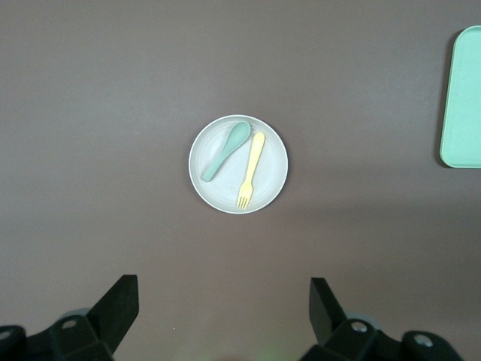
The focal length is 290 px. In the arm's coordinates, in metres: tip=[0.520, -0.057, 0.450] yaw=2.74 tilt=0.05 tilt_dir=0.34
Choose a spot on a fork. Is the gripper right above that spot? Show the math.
Fork: at (246, 189)
Where the gripper would land: (246, 187)
Gap right in the picture ≈ 0.000 m
Gap up in the picture ≈ -0.004 m
Picture right, in the arm's axes = (cos(yaw), sin(yaw)) = (cos(2.74), sin(2.74)) = (-0.920, 0.391)
Picture up, in the arm's axes = (-sin(yaw), cos(yaw)) = (-0.391, -0.920)
Move = gap right × picture right + gap up × picture up = 0.000 × (-0.920, 0.391) + (-0.004) × (-0.391, -0.920) = (0.002, 0.004) m
New position = tip + move = (0.520, -0.057) + (0.002, 0.004) = (0.522, -0.053) m
Distance to move = √(0.002² + 0.004²) = 0.004 m
Lined up (within 0.02 m)? 0.004 < 0.02, so yes
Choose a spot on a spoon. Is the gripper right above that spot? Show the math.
Spoon: at (239, 133)
Where the gripper would land: (246, 187)
Gap right in the picture ≈ -0.012 m
Gap up in the picture ≈ 0.110 m
Picture right, in the arm's axes = (cos(yaw), sin(yaw)) = (cos(2.74), sin(2.74)) = (-0.920, 0.391)
Picture up, in the arm's axes = (-sin(yaw), cos(yaw)) = (-0.391, -0.920)
Move = gap right × picture right + gap up × picture up = -0.012 × (-0.920, 0.391) + 0.110 × (-0.391, -0.920) = (-0.032, -0.106) m
New position = tip + move = (0.520, -0.057) + (-0.032, -0.106) = (0.488, -0.163) m
Distance to move = √((-0.032)² + (-0.106)²) = 0.111 m
Lined up (within 0.02 m)? 0.111 ≥ 0.02, so no
